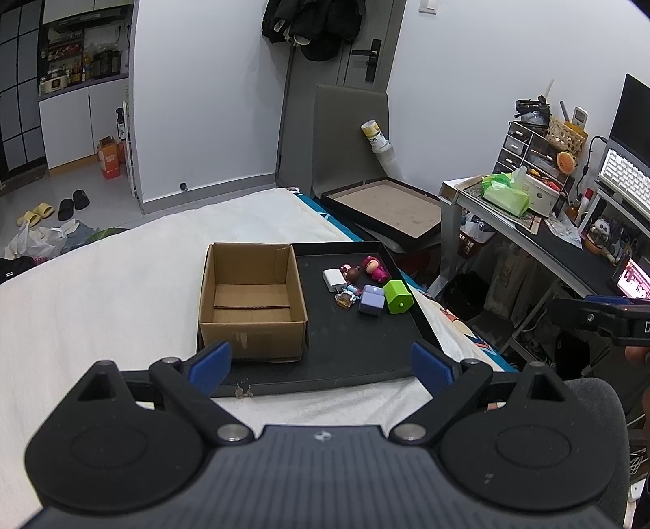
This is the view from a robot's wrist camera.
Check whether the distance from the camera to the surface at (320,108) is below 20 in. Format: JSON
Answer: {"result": false}
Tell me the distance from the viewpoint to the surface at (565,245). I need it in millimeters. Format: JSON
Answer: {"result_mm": 479}
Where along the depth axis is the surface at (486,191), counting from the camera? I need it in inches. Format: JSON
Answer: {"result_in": 20.8}
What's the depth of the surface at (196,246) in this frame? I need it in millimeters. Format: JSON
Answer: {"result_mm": 651}
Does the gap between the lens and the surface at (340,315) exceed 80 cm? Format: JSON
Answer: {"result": false}
